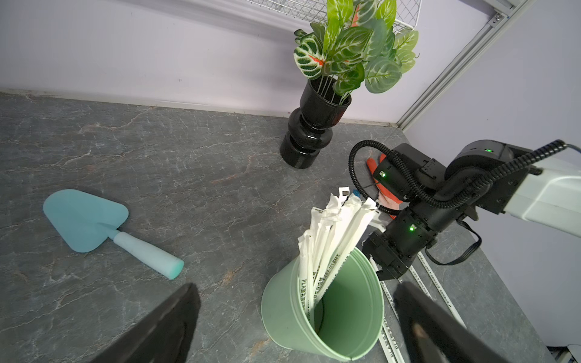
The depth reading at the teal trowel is twenty-nine centimetres.
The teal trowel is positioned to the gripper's left.
